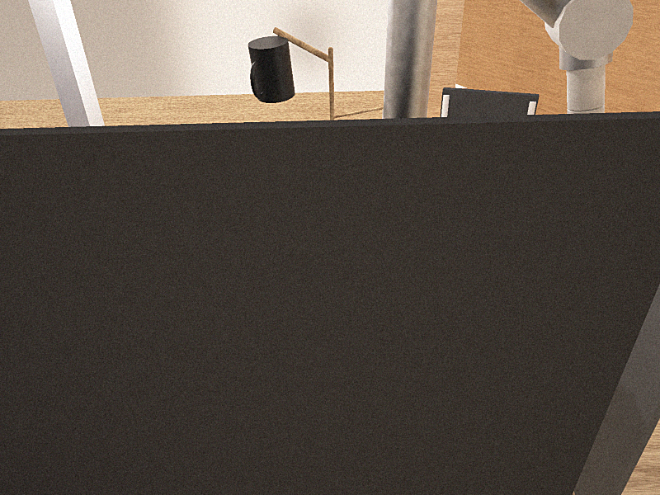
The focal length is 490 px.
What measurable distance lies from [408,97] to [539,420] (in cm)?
54.5

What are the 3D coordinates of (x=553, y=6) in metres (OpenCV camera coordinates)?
(0.343, -0.370, 0.756)

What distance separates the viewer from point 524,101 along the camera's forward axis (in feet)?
7.186

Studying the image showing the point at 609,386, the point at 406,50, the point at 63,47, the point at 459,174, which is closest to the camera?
the point at 459,174

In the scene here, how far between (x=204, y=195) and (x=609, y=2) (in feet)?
2.171

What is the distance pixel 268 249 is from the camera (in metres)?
0.540

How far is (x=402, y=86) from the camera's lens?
83.6cm

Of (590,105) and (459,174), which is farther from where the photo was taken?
(590,105)

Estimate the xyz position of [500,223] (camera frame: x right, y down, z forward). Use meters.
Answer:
(0.181, -0.026, 0.524)

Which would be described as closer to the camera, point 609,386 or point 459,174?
point 459,174

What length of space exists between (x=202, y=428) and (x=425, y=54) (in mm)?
676

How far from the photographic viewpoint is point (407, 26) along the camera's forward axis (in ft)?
2.577

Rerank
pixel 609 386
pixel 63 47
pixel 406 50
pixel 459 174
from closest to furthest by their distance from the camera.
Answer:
pixel 459 174 < pixel 609 386 < pixel 406 50 < pixel 63 47

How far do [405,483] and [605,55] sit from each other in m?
0.747

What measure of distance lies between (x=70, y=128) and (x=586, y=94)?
2.528ft

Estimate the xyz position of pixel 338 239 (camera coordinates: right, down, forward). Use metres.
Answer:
(0.009, -0.008, 0.534)

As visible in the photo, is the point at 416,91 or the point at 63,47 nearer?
the point at 416,91

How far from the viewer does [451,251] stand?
0.543 metres

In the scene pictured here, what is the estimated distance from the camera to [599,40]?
0.757 m

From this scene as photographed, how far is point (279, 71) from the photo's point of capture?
99.0 centimetres

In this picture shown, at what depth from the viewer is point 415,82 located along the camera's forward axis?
83.2cm

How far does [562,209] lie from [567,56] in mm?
421

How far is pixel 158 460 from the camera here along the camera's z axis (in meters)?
0.742
